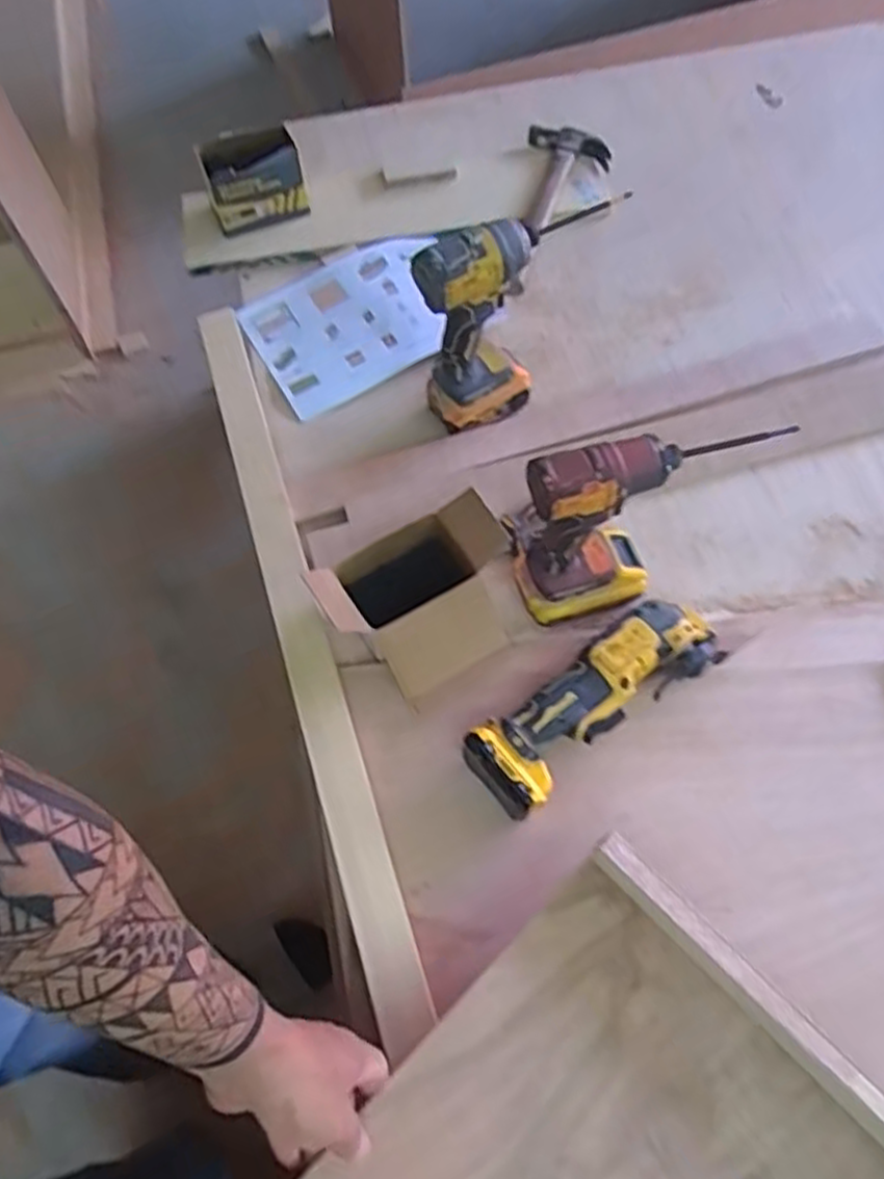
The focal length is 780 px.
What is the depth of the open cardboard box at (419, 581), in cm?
77.4
